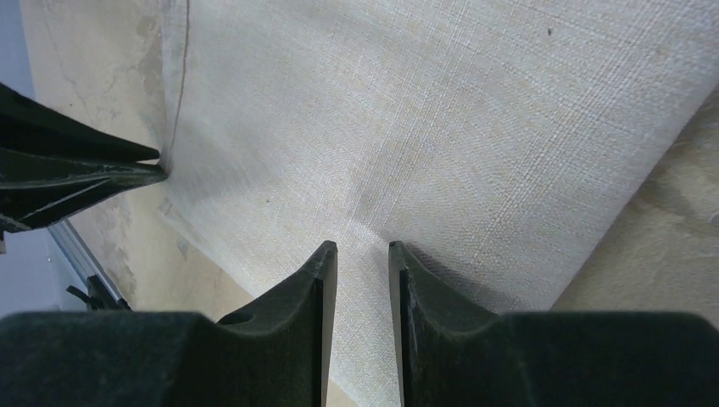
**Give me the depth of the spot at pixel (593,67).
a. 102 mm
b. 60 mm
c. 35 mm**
a

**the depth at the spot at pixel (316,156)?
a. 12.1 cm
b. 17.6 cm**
b

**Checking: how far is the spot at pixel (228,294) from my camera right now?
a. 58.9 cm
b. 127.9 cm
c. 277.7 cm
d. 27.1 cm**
d

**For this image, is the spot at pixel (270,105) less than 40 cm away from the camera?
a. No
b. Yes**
b

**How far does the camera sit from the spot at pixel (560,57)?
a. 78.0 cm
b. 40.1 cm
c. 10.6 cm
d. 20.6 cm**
c

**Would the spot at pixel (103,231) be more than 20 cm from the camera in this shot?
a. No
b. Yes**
b

